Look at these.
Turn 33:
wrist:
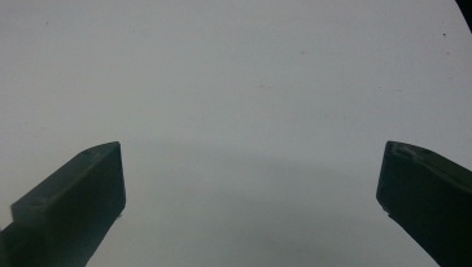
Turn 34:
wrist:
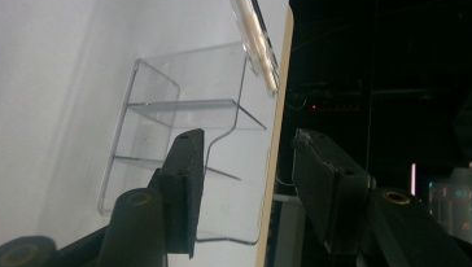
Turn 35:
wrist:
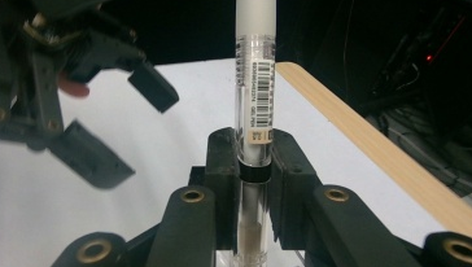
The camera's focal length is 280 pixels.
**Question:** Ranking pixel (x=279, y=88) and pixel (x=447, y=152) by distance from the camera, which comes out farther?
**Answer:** pixel (x=447, y=152)

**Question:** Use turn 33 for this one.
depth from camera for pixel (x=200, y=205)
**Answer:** 16.3 cm

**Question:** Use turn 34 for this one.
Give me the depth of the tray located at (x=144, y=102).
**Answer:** 23.2 cm

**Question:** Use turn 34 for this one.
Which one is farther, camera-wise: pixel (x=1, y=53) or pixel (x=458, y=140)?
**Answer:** pixel (x=458, y=140)

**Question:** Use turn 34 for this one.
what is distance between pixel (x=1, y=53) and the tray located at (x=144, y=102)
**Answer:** 10.2 cm

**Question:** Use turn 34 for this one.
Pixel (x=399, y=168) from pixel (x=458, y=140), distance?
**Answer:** 46.0 cm

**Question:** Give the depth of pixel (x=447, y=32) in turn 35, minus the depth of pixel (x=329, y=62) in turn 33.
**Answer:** 137.0 cm

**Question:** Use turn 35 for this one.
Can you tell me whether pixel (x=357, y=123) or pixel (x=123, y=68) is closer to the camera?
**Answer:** pixel (x=123, y=68)

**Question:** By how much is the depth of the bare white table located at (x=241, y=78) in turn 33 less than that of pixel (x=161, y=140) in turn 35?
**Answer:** 11.6 cm

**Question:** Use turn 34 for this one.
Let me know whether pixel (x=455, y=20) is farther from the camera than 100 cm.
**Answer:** yes

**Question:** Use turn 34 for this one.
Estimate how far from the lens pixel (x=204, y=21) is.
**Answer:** 30.7 cm

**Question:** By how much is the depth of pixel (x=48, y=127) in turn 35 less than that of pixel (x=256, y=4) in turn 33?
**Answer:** 14.7 cm

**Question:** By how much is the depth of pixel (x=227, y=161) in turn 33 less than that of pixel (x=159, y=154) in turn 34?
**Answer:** 6.8 cm

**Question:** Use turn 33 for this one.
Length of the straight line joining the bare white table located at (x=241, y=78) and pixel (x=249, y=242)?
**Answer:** 12.3 cm

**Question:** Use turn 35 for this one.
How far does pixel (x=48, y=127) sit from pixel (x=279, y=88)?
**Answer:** 38.8 cm

